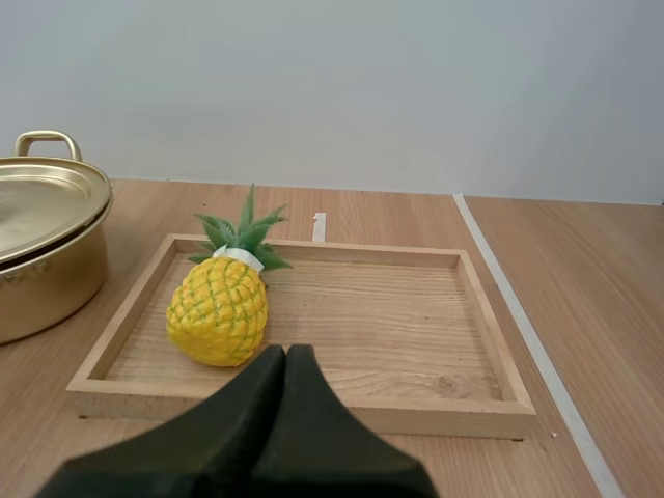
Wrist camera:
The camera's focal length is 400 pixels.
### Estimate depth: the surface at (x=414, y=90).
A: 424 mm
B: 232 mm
A: 424 mm

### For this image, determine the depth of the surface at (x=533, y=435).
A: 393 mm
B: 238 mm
B: 238 mm

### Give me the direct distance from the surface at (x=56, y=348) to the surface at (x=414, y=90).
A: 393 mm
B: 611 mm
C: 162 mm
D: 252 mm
A: 393 mm

